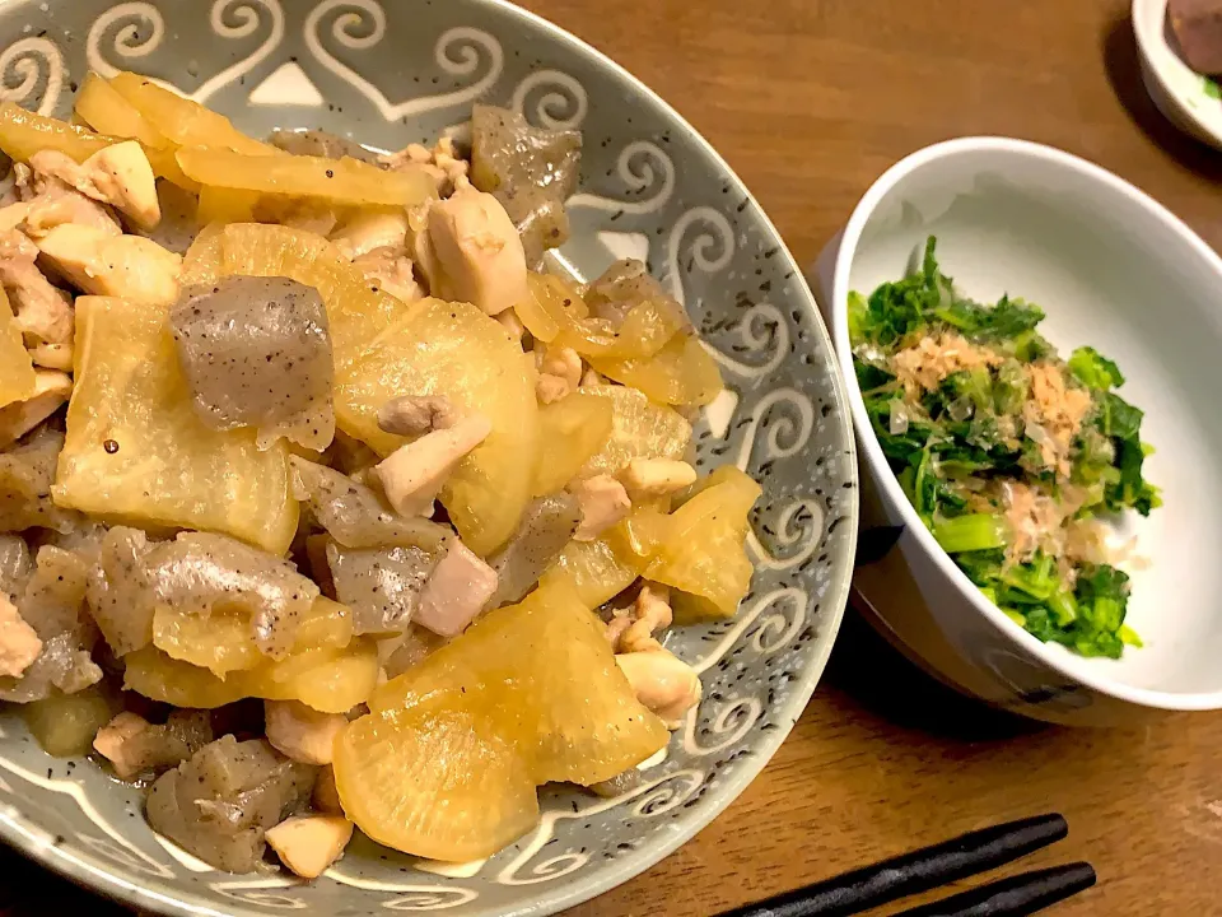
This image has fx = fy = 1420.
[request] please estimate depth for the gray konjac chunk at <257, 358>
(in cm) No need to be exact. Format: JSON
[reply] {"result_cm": 22}
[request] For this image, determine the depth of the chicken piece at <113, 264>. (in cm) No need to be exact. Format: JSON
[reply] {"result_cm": 24}
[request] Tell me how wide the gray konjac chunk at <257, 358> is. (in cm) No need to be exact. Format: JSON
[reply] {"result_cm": 3}
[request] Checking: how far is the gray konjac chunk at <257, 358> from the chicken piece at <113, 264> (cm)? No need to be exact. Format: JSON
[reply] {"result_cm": 4}
